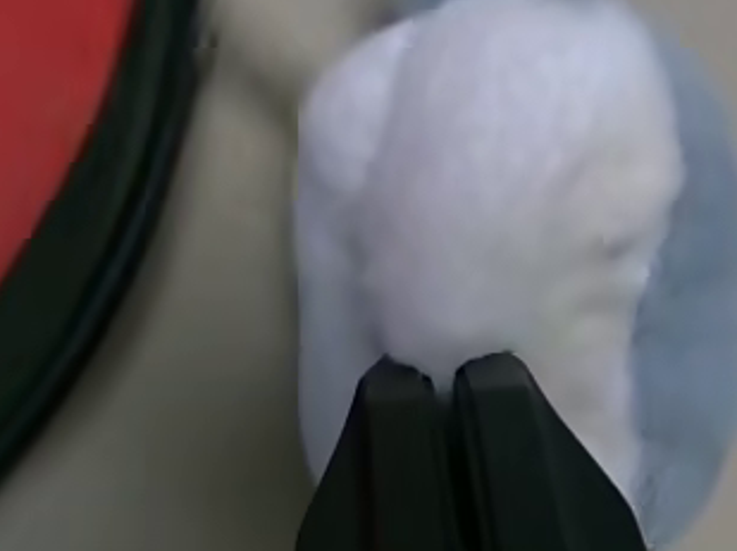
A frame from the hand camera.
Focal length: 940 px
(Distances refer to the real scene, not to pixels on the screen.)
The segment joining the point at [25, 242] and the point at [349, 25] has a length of 0.066 m.
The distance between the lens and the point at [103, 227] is 0.156 m.
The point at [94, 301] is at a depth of 0.155 m.
